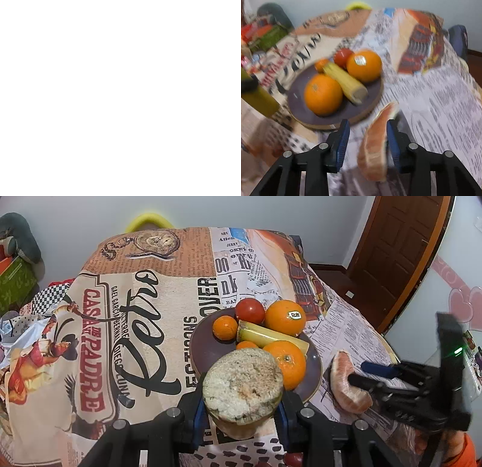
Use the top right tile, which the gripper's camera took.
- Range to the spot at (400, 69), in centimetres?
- It's roughly 24.6 centimetres from the lens.
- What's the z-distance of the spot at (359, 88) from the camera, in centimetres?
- 19.1 centimetres.
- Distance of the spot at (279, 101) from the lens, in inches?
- It's 9.6 inches away.
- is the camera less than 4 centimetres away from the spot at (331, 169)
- nope
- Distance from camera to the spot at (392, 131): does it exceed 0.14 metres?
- nope
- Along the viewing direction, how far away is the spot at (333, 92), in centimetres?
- Approximately 17.7 centimetres.
